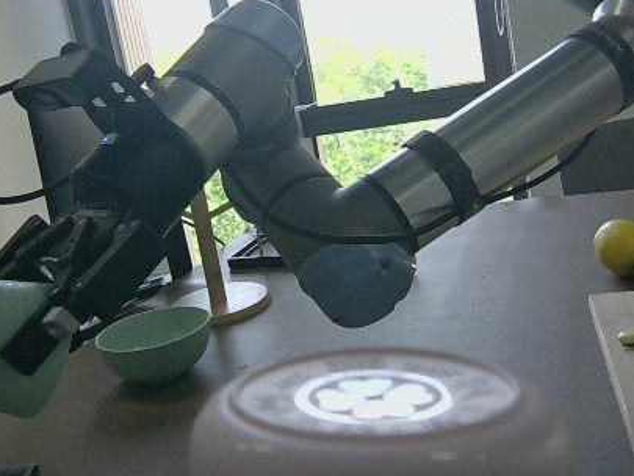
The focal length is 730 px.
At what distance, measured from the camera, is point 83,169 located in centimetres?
45.6

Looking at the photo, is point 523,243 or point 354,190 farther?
point 523,243

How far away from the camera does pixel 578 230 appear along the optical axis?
1116 mm

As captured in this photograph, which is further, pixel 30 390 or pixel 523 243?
pixel 523 243

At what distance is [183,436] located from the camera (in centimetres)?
71.5

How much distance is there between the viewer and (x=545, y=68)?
522 millimetres

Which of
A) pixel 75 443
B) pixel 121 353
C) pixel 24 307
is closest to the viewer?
pixel 24 307

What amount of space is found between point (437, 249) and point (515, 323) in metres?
0.33

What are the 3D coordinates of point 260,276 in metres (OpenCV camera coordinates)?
(-0.092, 0.062, 1.191)

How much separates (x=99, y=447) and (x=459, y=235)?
685 mm

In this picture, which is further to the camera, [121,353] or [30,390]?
[121,353]

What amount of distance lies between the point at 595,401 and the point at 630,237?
32.2cm

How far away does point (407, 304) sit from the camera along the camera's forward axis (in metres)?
0.94

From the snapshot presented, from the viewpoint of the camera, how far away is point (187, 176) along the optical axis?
0.47 meters

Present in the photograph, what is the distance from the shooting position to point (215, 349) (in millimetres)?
916

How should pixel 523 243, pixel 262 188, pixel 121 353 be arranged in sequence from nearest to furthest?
pixel 262 188
pixel 121 353
pixel 523 243

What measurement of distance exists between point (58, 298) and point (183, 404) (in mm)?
395

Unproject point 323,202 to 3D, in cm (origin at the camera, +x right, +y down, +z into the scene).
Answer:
(0.5, -2.5, 52.0)

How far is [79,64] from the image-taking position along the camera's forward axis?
0.44 meters

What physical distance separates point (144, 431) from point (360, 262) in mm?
357

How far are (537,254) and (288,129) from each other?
0.60 meters

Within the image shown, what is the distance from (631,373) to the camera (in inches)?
25.25

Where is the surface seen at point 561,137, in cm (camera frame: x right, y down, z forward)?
(17.6, -7.3, 52.1)
